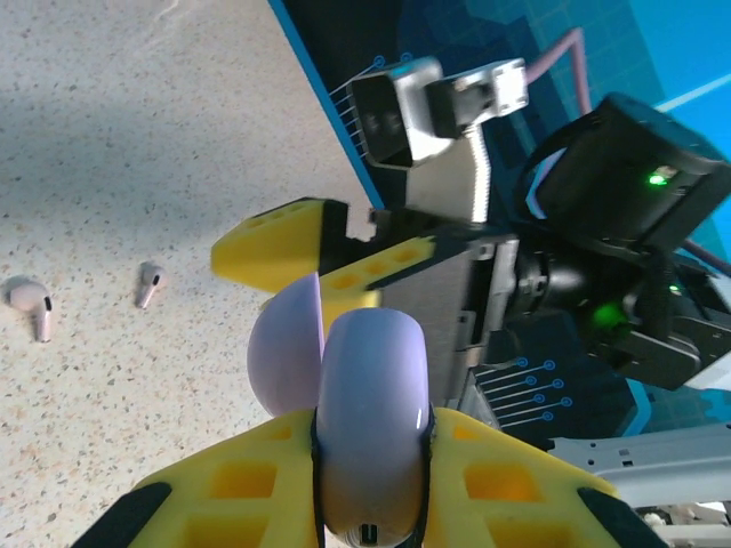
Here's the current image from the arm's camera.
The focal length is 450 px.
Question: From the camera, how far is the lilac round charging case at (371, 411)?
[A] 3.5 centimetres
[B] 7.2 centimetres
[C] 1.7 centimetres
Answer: B

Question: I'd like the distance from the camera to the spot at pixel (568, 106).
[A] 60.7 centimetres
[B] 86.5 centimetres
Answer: A

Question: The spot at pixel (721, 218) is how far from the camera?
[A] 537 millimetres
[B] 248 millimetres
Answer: A

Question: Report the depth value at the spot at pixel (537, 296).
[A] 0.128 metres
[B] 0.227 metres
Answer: B

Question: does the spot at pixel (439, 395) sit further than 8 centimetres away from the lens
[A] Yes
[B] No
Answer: A

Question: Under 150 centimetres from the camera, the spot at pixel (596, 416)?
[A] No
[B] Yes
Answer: B

